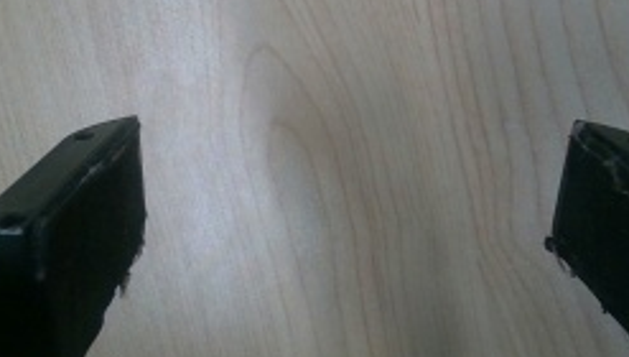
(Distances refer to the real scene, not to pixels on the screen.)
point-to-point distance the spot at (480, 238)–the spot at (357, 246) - 0.033 meters.
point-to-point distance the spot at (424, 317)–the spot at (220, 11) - 0.103 meters.
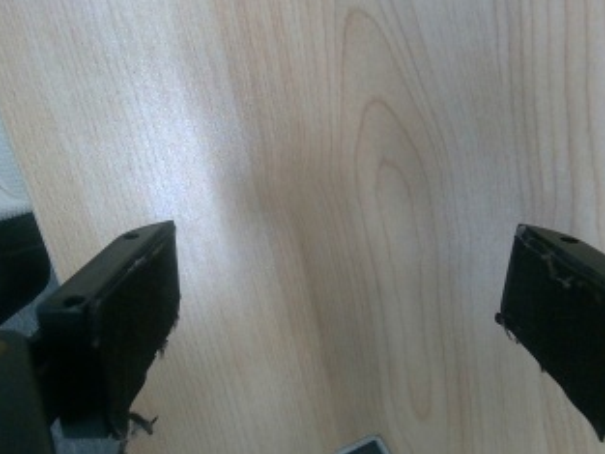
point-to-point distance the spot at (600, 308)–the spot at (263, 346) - 0.116 meters.
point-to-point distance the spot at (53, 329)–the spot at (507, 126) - 0.147 meters.
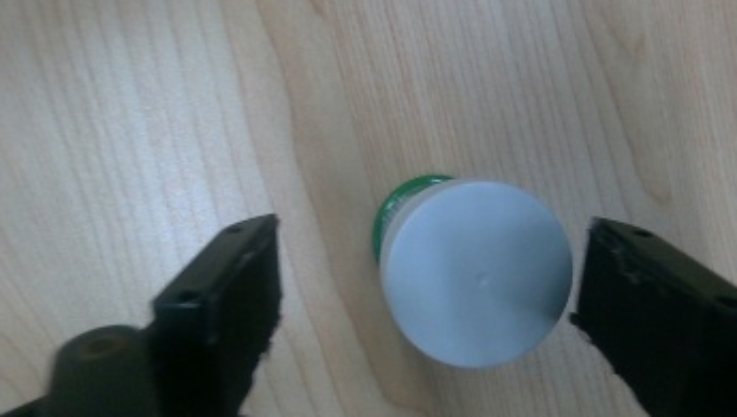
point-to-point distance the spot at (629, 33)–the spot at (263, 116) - 0.117 meters.
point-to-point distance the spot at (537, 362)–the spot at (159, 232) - 0.131 meters.
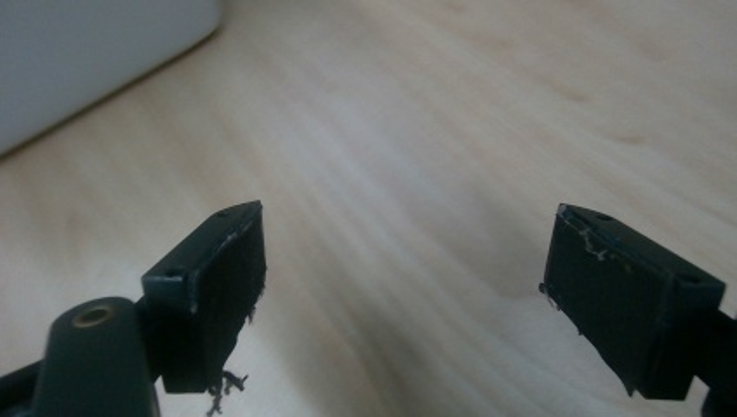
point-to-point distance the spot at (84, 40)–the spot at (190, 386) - 0.163 meters.
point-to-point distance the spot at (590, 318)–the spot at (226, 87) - 0.183 meters.
